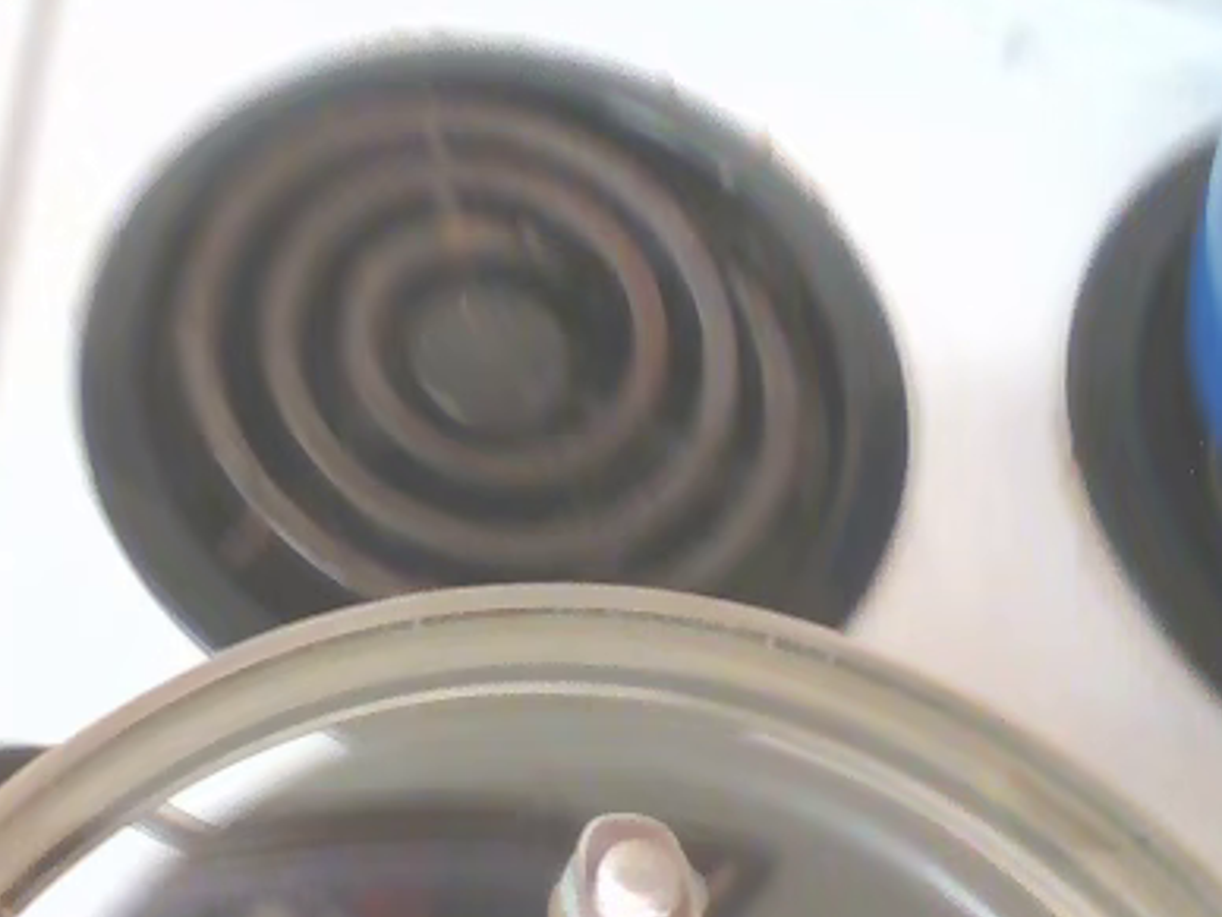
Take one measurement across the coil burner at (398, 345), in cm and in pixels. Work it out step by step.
Real span ≈ 18.0 cm
Opposite edges: (85, 357), (887, 328)
Apparent span = √((887 - 85)² + (357 - 328)²) = 803 px
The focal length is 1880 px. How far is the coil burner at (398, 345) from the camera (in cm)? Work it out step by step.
Distance from the camera = focal length · real span / apparent span = 1880 · 18.0 / 803 = 42.1 cm
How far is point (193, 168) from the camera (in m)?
0.43
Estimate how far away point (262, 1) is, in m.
0.45
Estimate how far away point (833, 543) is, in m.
0.41
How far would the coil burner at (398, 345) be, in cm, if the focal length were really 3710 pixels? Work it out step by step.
Distance from the camera = focal length · real span / apparent span = 3710 · 18.0 / 803 = 83.2 cm
